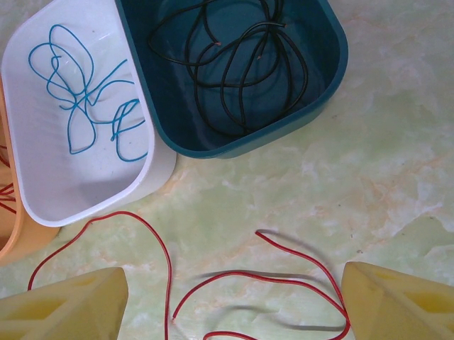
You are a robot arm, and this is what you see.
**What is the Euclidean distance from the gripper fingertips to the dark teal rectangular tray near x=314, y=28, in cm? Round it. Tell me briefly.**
The dark teal rectangular tray near x=314, y=28 sits 23 cm from the gripper's fingertips.

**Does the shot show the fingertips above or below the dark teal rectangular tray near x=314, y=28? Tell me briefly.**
In the shot, the fingertips are below the dark teal rectangular tray near x=314, y=28.

